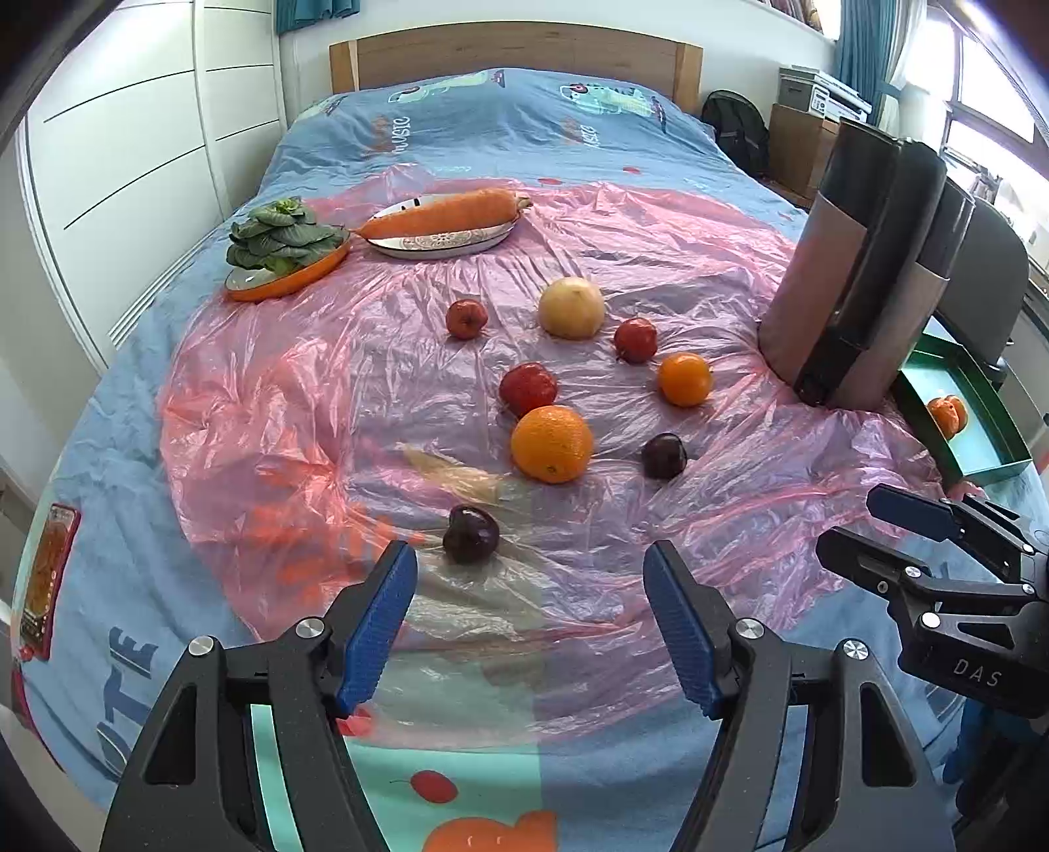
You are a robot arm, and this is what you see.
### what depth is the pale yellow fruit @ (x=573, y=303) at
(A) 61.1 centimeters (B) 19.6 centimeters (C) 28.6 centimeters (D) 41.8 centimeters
(C) 28.6 centimeters

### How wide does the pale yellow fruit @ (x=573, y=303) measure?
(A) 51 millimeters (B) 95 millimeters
(A) 51 millimeters

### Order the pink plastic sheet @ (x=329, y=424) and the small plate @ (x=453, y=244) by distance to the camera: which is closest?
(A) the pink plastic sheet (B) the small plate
(A) the pink plastic sheet

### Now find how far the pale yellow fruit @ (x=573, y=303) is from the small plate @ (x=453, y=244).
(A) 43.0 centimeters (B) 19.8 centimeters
(B) 19.8 centimeters

